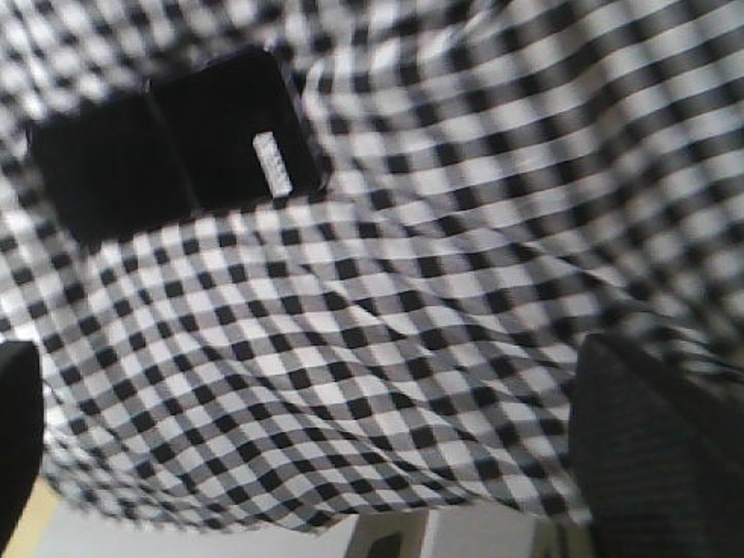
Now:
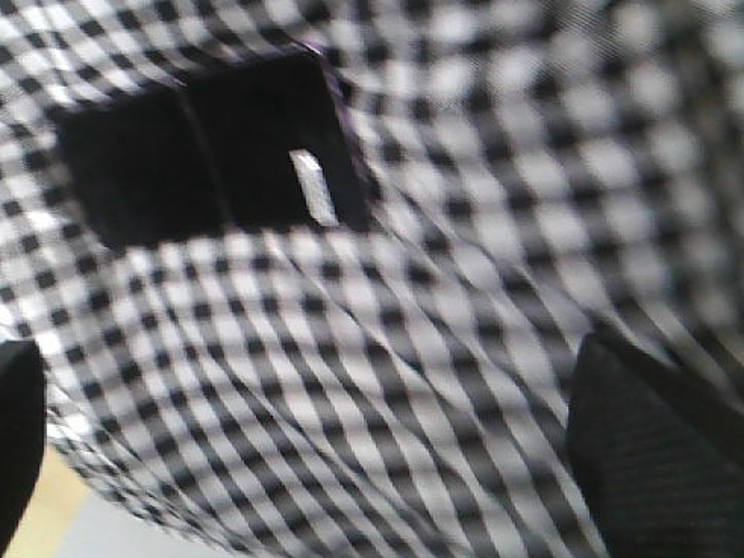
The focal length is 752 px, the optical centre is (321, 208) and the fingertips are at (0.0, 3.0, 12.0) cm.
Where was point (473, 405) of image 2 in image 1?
[422, 339]
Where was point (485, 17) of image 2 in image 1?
[410, 6]
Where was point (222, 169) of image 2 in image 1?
[188, 159]
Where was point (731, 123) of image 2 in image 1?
[608, 87]
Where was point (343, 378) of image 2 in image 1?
[308, 332]
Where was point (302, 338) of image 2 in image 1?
[269, 301]
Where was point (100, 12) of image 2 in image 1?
[76, 22]
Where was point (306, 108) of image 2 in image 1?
[263, 95]
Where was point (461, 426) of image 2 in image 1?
[413, 360]
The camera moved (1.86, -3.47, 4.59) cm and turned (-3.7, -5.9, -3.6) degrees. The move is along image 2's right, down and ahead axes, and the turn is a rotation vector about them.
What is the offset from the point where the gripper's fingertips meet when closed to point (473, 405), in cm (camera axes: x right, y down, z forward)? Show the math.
Same point in image 1: (422, 339)
Lens distortion: small
Corrected for the turn = (422, 339) rotated by (3.7, 5.9, 3.6) degrees = (494, 300)
Parallax in y = 300 - 405 = -105 px
Pixels from centre = 300 - 208 = 92 px
Depth = (focal length * move down - pixels from centre * move ahead) / parallax = (752 * (-3.47) - 92 * 4.59) / (-105) = (-2609.44 - 422.28) / (-105) = -3031.72 / (-105) = 28.9 cm
Right of the camera = (x - centre x) * depth / focal length = (473 - 321) * 28.9 / 752 = 5.8 cm
Down from the camera = (y - centre y) * depth / focal length = (405 - 208) * 28.9 / 752 = 7.6 cm
Offset = (right, down, depth) - fingertips = (5.8, 7.6, 28.9) - (0.0, 3.0, 12.0) = (5.8, 4.6, 16.9) cm
Between the fingers? no
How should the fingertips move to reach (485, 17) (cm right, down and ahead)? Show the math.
Same point in image 1: (410, 6)
Lens distortion: small
Corrected for the turn = (410, 6) rotated by (3.7, 5.9, 3.6) degrees = (507, -43)
Parallax in y = -43 - 17 = -60 px
Pixels from centre = -43 - 208 = -251 px
Depth = (focal length * move down - pixels from centre * move ahead) / parallax = (752 * (-3.47) - (-251) * 4.59) / (-60) = (-2609.44 - (-1152.09)) / (-60) = -1457.35 / (-60) = 24.3 cm
Right of the camera = (x - centre x) * depth / focal length = (485 - 321) * 24.3 / 752 = 5.3 cm
Down from the camera = (y - centre y) * depth / focal length = (17 - 208) * 24.3 / 752 = -6.2 cm
Offset = (right, down, depth) - fingertips = (5.3, -6.2, 24.3) - (0.0, 3.0, 12.0) = (5.3, -9.2, 12.3) cm
Between the fingers? no
